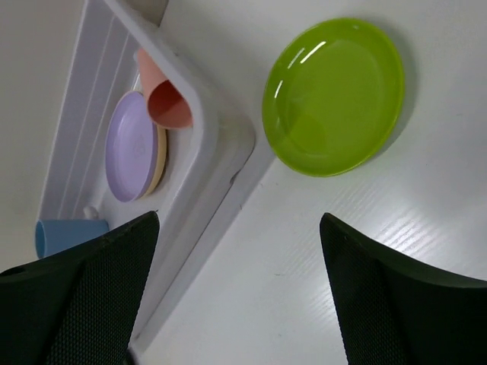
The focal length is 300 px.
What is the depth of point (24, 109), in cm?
53.0
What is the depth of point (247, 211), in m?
0.380
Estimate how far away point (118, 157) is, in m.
0.588
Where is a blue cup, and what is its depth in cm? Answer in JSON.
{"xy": [56, 235], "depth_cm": 58.9}
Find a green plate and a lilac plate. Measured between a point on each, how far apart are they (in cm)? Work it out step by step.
Green plate: at (333, 94), depth ≈ 29.2 cm
Lilac plate: at (131, 147), depth ≈ 55.9 cm
Gap across the image ≈ 30.6 cm
Depth gap = 55.9 − 29.2 = 26.7 cm
Total distance = √(gap across the image² + depth gap²) = √(30.6² + 26.7²) = 40.6 cm
